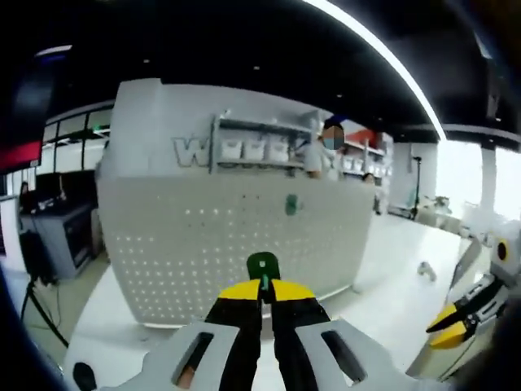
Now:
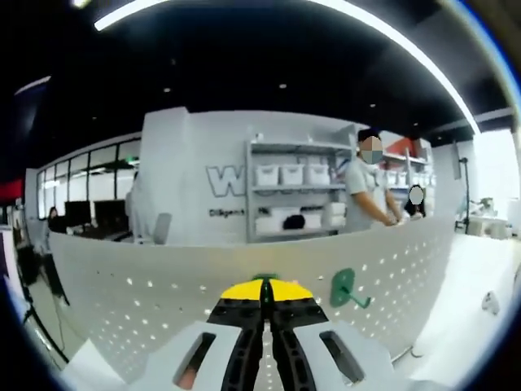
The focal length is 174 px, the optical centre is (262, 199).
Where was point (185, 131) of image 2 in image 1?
[156, 102]
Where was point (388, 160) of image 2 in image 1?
[348, 147]
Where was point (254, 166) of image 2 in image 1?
[220, 140]
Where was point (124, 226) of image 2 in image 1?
[93, 196]
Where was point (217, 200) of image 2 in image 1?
[182, 170]
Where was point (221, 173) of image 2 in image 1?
[187, 145]
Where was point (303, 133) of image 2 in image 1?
[268, 113]
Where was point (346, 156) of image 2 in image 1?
[306, 138]
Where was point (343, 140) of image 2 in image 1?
[306, 123]
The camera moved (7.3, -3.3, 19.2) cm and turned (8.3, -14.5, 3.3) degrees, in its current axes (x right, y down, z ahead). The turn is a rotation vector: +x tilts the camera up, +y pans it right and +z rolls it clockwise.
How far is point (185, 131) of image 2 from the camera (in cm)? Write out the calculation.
Match in image 1: (156, 102)
Lens distortion: too large to triangulate
Estimated depth ≈ 229.9 cm
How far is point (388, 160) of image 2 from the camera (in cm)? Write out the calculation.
Match in image 1: (348, 147)
Lens distortion: too large to triangulate
Estimated depth ≈ 266.9 cm
